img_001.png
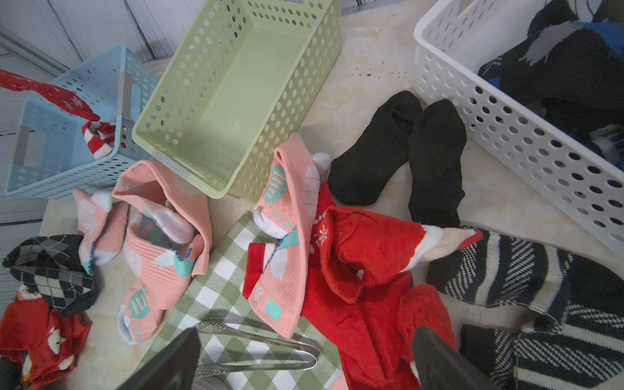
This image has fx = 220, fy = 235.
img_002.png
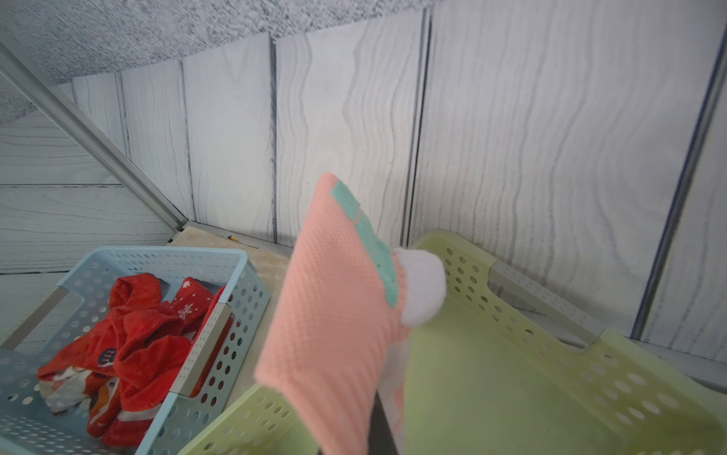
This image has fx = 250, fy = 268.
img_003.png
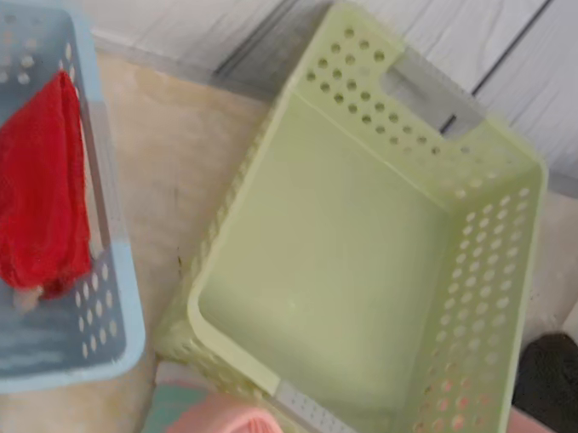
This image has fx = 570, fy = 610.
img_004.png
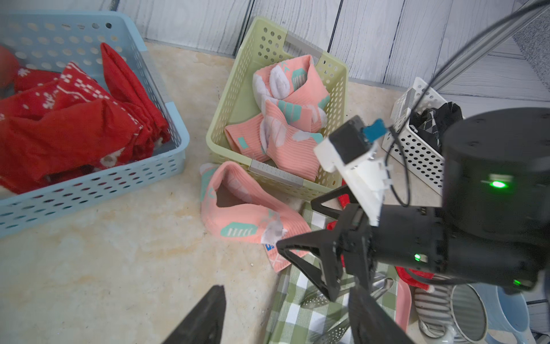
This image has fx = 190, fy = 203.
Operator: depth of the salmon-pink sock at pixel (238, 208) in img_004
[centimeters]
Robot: 23.1 centimeters.
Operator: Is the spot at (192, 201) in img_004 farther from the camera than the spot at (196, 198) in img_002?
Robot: No.
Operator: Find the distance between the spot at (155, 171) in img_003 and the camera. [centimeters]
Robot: 41.8 centimeters.
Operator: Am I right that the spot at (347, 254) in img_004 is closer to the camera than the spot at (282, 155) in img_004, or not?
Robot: Yes.
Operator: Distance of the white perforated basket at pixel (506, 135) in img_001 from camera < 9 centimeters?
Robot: No.
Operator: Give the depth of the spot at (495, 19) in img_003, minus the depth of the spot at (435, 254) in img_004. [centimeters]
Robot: 37.6 centimeters.
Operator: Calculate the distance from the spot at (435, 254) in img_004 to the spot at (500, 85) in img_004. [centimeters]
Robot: 71.5 centimeters.
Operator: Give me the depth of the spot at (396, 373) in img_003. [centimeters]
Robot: 46.8 centimeters.
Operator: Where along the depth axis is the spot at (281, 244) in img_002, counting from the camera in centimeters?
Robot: 43.3 centimeters.
